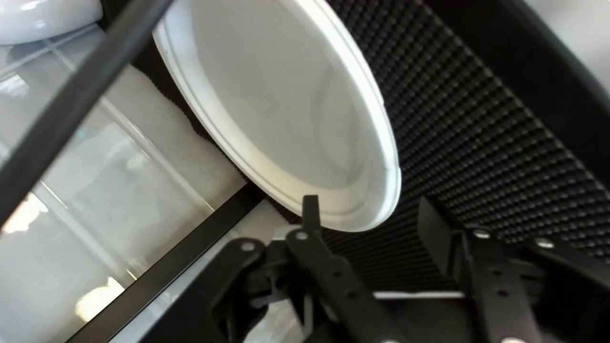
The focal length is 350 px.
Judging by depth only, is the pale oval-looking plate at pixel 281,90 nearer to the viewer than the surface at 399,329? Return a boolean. false
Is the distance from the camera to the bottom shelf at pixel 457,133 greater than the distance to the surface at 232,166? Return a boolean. false
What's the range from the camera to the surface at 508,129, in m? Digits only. 0.141
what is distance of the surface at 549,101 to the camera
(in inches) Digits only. 4.8
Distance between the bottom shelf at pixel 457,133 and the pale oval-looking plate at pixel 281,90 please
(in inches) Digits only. 4.4
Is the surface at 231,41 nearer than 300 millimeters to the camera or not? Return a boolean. true
